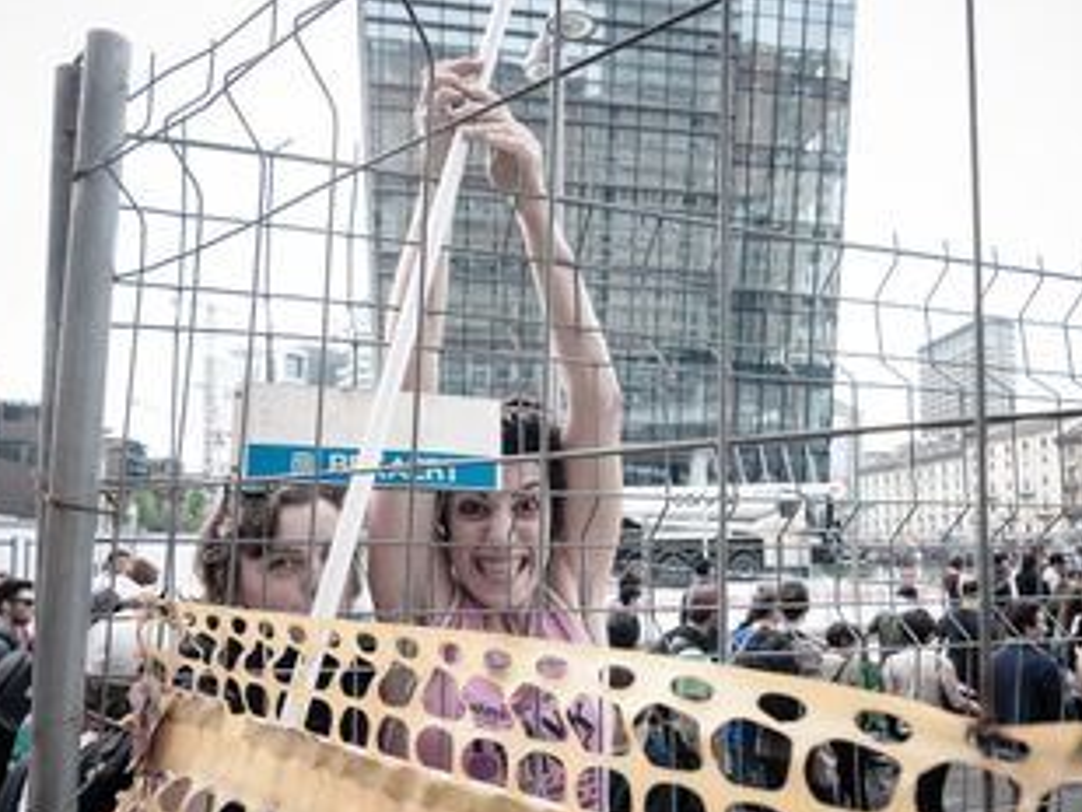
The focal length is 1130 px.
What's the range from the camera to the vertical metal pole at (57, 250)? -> 6.7 feet
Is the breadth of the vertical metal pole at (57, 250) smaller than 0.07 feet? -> No
